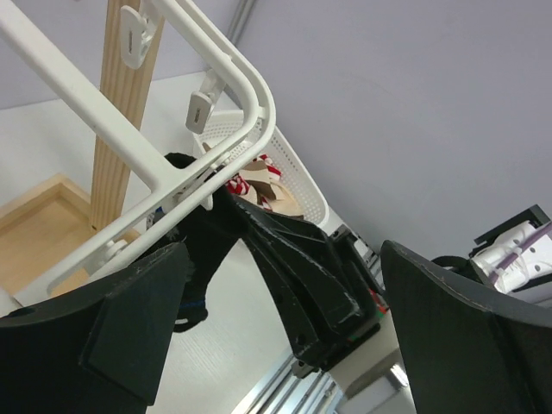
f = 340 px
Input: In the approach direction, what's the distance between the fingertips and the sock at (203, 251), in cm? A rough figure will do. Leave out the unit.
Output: 8
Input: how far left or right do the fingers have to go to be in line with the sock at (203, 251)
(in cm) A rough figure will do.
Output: left by 7
